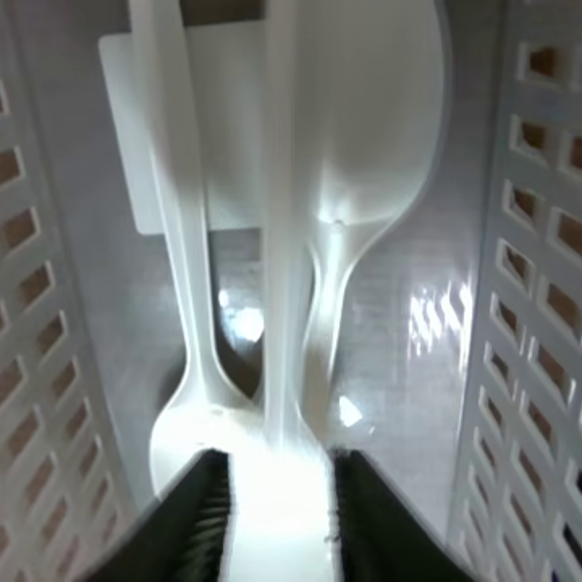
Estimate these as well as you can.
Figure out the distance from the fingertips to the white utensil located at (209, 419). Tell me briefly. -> From the end effector fingertips to the white utensil located at (209, 419) it is 6.7 cm.
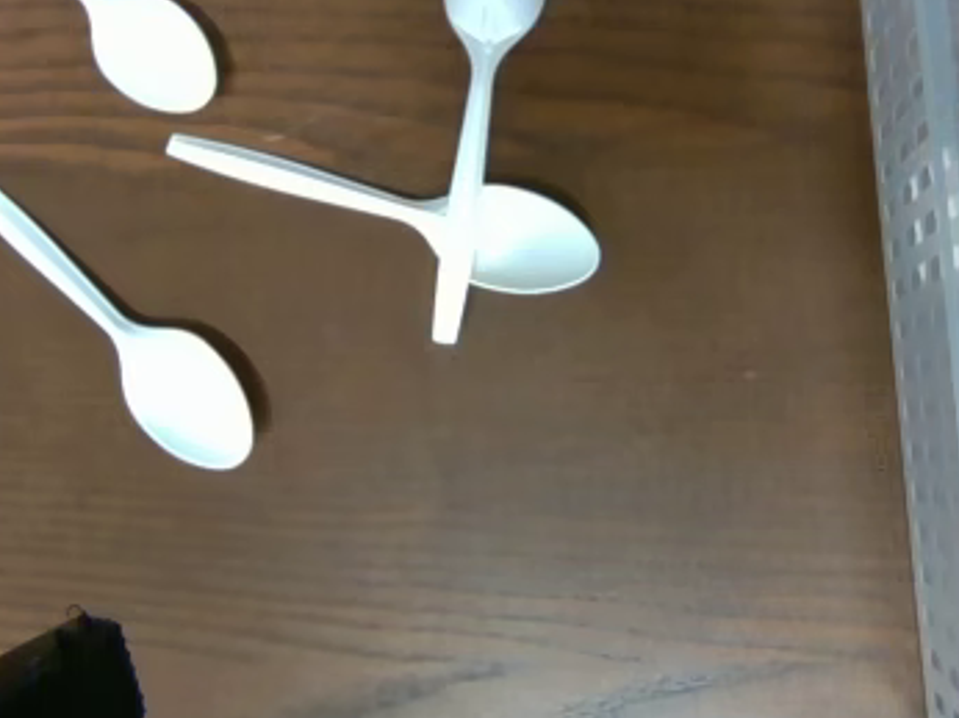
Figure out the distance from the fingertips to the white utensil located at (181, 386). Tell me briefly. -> From the end effector fingertips to the white utensil located at (181, 386) it is 25.8 cm.
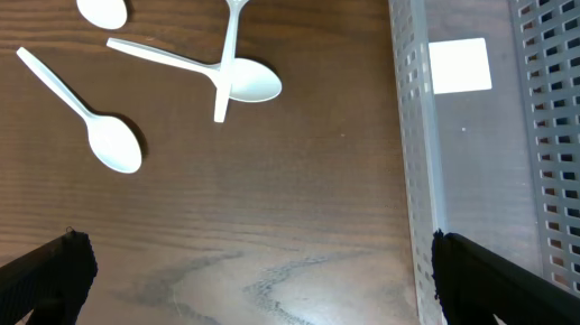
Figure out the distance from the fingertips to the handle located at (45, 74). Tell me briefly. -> From the end effector fingertips to the handle located at (45, 74) it is 32.2 cm.
